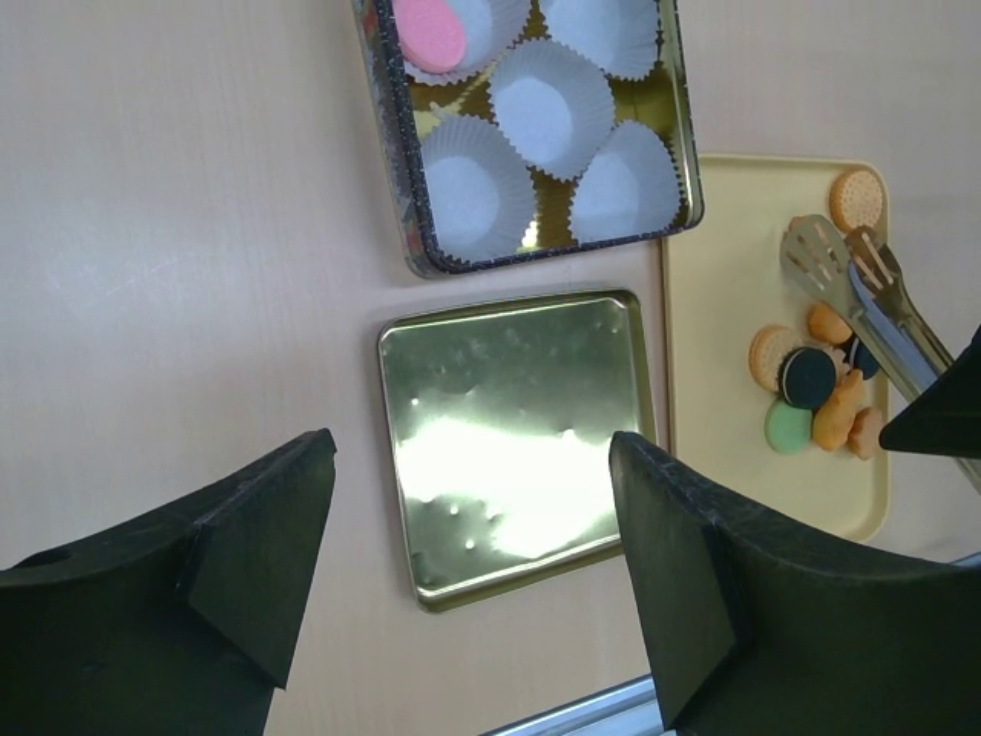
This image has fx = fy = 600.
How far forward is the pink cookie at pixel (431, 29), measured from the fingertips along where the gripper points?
0.261 m in the pointing direction.

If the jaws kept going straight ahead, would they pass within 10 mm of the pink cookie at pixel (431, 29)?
no

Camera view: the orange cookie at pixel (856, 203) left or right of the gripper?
Hmm, right.

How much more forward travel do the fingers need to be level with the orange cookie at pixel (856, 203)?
Still 0.310 m.

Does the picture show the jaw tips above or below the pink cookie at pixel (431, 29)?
In the picture, the jaw tips are below the pink cookie at pixel (431, 29).

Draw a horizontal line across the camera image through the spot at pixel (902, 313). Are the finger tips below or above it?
In the camera image, the finger tips are below the spot at pixel (902, 313).

